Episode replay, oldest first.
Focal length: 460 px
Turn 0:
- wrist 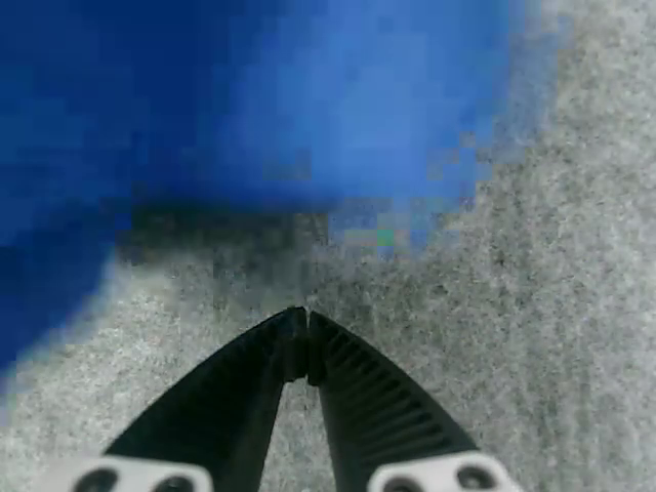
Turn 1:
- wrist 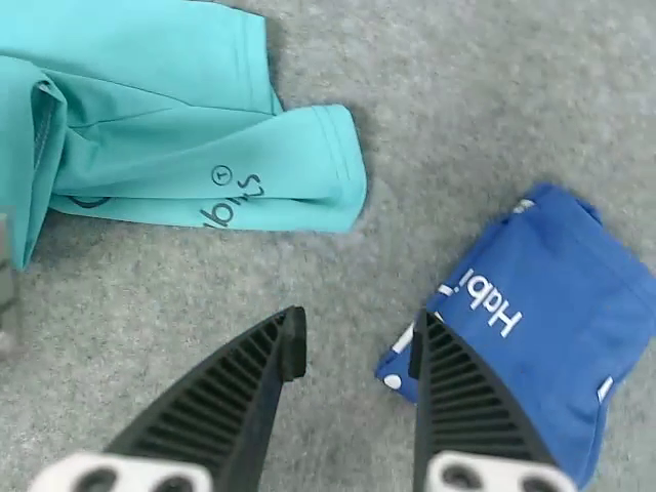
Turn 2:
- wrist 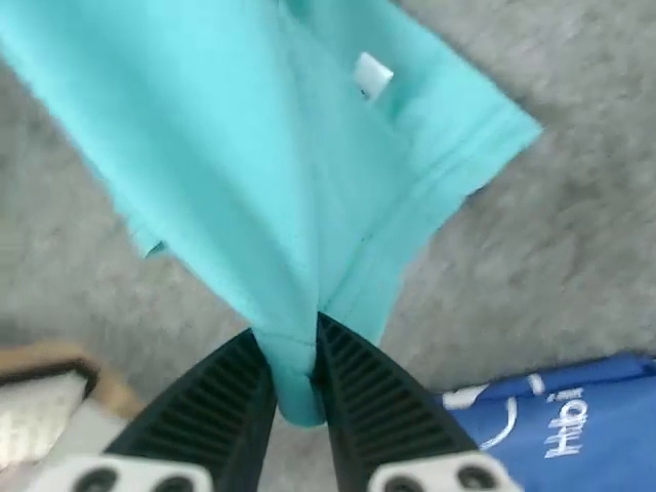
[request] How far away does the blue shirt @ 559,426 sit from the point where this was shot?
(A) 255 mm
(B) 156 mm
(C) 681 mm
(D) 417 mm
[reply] A
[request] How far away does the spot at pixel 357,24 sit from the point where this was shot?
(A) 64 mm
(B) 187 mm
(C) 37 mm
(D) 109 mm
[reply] B
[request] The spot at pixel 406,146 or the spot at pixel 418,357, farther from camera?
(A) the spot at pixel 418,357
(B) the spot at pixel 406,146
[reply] A
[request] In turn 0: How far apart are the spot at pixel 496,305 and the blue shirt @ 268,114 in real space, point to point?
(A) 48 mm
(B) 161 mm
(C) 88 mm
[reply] C
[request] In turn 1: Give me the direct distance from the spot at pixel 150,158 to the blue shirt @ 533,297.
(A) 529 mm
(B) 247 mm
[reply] B
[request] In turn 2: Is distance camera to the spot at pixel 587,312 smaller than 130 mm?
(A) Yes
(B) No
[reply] B
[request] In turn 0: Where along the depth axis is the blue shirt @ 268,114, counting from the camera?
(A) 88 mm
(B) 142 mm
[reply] B
